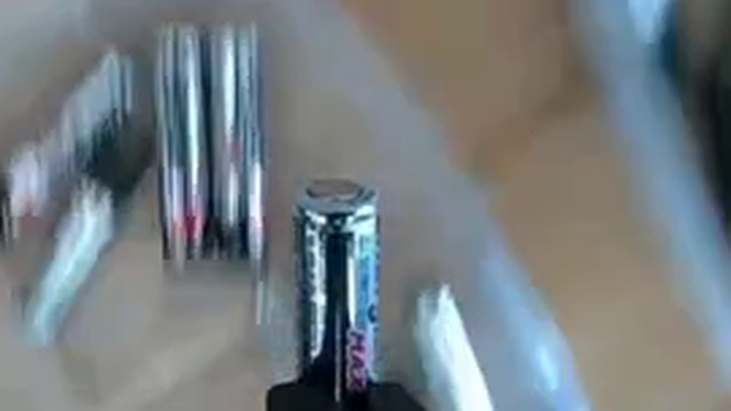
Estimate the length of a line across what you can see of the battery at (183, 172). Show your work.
True span ≈ 4.6 cm
Edge pixels: (177, 25), (187, 260)
Span in pixels = √((187 − 177)² + (260 − 25)²) = 235 px
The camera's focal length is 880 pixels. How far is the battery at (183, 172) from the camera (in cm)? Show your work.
Distance = focal length × true span ÷ span in pixels = 880 × 4.6 ÷ 235 = 17.2 cm
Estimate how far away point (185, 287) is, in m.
0.180
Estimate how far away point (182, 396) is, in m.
0.188
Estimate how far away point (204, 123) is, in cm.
16.7
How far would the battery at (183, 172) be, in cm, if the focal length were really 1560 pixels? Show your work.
Distance = focal length × true span ÷ span in pixels = 1560 × 4.6 ÷ 235 = 30.5 cm
